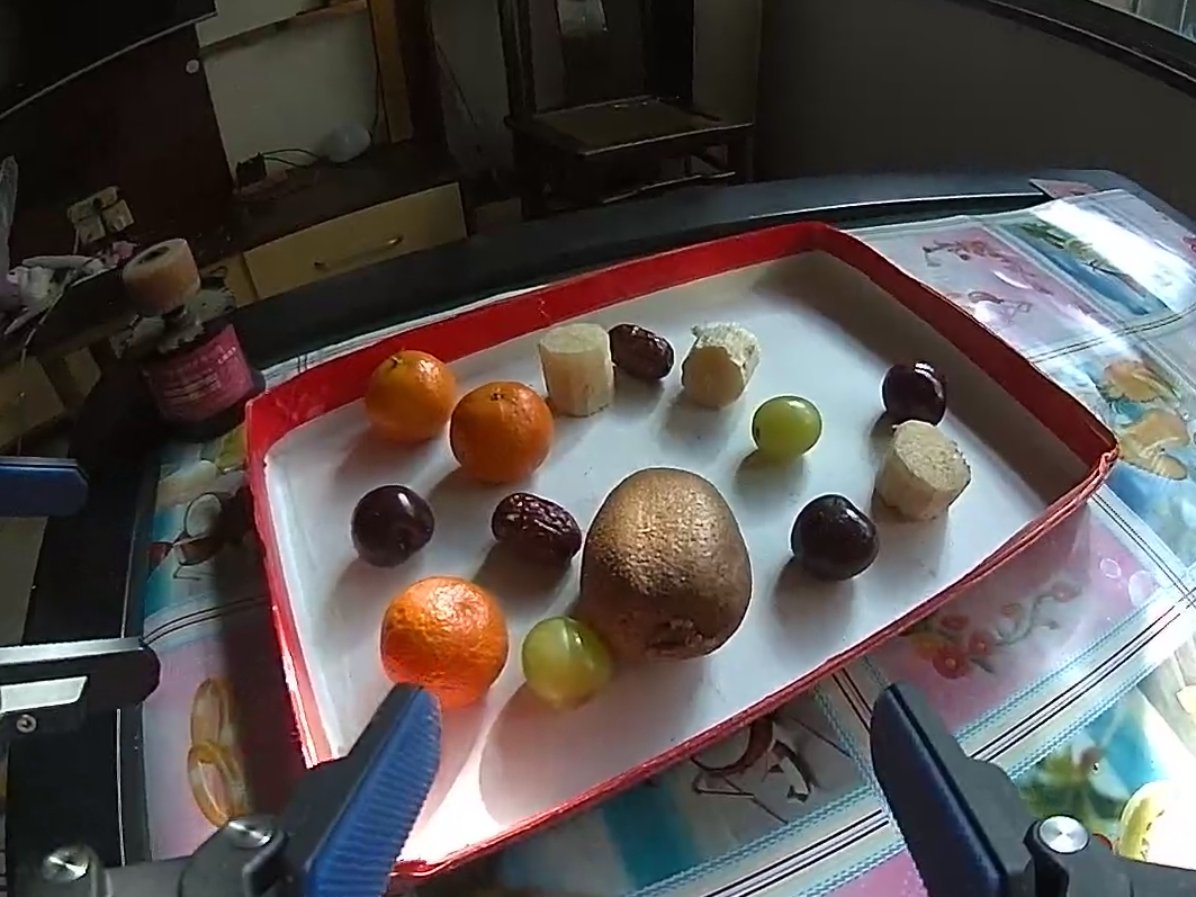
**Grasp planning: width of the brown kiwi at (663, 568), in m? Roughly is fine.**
0.04 m

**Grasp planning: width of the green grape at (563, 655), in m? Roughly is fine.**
0.02 m

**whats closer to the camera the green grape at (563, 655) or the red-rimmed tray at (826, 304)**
The green grape

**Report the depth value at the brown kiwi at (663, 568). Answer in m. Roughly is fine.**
0.18 m

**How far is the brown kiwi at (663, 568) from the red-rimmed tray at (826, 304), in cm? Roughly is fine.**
21 cm

